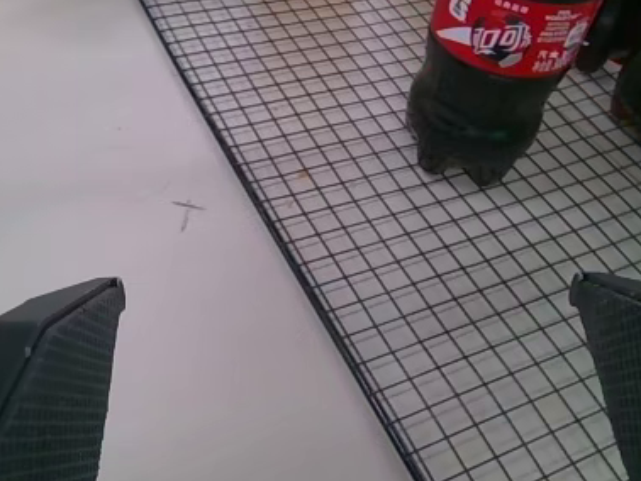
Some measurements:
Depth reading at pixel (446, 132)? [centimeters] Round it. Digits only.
29
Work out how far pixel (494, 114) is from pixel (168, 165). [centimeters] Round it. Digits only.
14
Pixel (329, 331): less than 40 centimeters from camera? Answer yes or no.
yes
